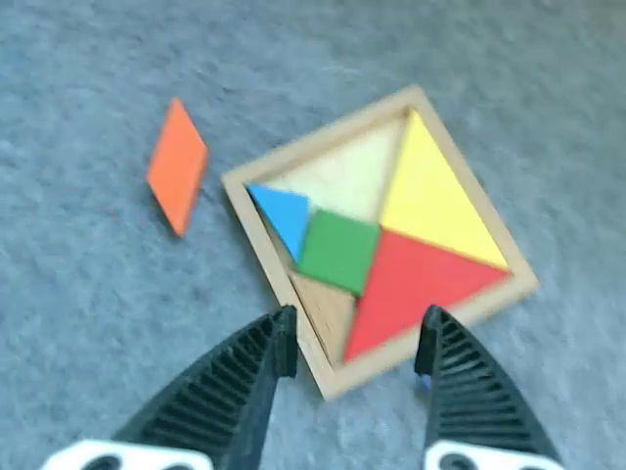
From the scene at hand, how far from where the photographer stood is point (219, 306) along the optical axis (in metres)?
0.223

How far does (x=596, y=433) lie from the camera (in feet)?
0.696

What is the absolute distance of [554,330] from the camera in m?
0.223

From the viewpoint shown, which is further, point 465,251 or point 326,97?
point 326,97

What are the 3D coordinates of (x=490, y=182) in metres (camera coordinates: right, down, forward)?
(0.091, -0.029, 0.241)

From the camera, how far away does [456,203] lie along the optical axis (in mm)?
228

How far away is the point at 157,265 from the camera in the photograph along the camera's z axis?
0.226 m

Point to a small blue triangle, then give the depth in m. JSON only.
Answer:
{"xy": [286, 214], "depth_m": 0.226}

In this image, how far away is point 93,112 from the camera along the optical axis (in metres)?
0.244

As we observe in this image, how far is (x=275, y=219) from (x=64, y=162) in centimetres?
11.9

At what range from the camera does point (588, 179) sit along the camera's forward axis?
0.242m

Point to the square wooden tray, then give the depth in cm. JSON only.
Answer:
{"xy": [323, 135], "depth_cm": 23.7}

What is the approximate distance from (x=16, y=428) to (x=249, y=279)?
128 millimetres

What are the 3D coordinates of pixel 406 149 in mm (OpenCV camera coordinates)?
(44, -46, 236)

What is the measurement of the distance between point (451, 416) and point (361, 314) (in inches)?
5.14

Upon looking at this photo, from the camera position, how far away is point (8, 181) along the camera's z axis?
234 mm

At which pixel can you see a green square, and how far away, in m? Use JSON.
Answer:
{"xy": [339, 251], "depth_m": 0.221}

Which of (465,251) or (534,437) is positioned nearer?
(534,437)

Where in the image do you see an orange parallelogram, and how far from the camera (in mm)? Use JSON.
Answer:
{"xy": [177, 166], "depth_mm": 229}

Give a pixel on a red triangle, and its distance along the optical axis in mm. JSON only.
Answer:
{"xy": [411, 279], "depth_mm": 218}

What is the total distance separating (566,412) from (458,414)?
0.168 meters

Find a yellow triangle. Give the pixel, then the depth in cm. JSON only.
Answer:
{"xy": [435, 201], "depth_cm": 22.8}

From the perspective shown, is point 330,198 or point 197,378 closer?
point 197,378
